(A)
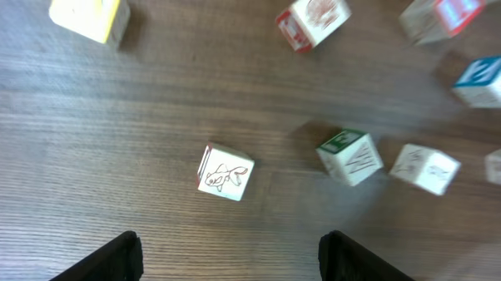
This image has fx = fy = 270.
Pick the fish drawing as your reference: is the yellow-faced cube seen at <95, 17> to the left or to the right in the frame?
left

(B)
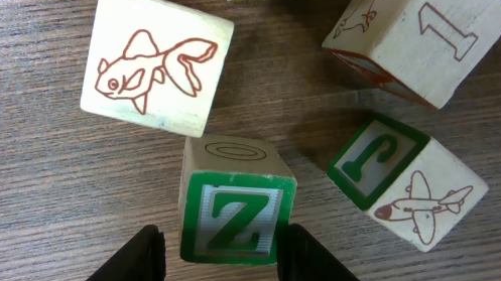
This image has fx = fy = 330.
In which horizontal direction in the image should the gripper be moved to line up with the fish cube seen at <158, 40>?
left

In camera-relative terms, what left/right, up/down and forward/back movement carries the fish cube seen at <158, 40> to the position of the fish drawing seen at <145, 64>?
left by 0.3 centimeters; down by 0.5 centimeters; forward by 0.1 centimeters

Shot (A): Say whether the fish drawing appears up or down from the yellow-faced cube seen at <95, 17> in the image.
down

